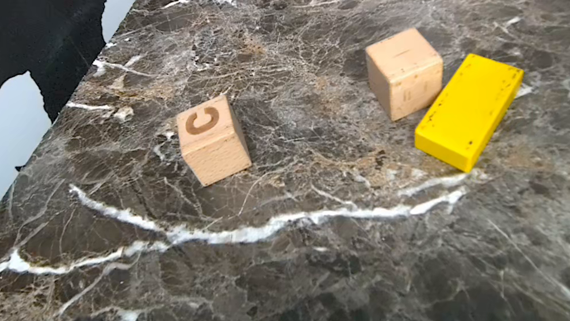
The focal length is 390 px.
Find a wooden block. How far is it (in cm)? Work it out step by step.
Location: (213, 140)
Endpoints: (195, 107), (226, 176)
Size in the image = sqrt((226 - 195)^2 + (176 - 107)^2) = 76 px
Actual size: about 3.9 cm
Distance = focal length * actual size / size in the image = 390 * 3.9 / 76 = 20.0 cm
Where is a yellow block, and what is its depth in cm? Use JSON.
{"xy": [454, 131], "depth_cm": 18.2}
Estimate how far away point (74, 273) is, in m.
0.200
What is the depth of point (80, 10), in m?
0.377
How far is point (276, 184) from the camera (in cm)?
20.4
